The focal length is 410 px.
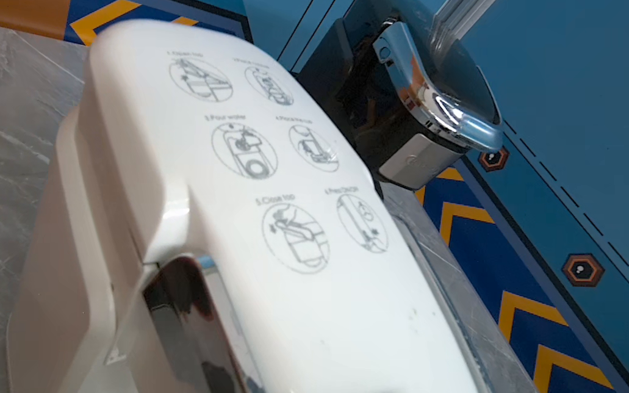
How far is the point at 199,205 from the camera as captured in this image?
10.9 cm

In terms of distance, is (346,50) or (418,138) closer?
(418,138)

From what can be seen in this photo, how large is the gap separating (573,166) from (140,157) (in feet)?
2.245

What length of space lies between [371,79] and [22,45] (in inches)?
14.80

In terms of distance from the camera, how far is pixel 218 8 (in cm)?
56.0

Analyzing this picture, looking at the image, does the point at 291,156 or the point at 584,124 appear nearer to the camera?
the point at 291,156

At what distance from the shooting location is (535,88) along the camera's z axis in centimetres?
70.1

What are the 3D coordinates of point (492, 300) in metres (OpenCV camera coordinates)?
(0.278, 0.160, 0.726)

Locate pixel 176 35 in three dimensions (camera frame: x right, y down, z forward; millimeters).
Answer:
(-56, -60, 157)

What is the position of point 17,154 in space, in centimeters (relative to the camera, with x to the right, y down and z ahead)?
(-27.0, -3.6, 33.1)

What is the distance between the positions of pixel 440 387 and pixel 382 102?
10.22 inches

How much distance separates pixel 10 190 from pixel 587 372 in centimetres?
74.3

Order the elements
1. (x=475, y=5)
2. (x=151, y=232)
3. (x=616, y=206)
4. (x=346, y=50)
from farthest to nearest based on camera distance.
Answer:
(x=475, y=5)
(x=616, y=206)
(x=346, y=50)
(x=151, y=232)

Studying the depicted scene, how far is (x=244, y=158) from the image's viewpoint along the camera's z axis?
0.441 feet

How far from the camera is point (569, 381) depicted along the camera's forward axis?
64.8 centimetres

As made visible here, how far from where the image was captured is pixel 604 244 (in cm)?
63.0

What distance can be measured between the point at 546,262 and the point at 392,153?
1.473 feet

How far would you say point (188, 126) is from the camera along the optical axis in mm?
127

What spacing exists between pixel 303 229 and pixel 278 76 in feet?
0.277

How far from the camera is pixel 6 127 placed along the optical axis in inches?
13.37

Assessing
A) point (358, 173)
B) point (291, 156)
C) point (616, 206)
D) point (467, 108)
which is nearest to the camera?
point (291, 156)

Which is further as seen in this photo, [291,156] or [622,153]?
[622,153]

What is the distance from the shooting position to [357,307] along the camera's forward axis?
0.123 meters
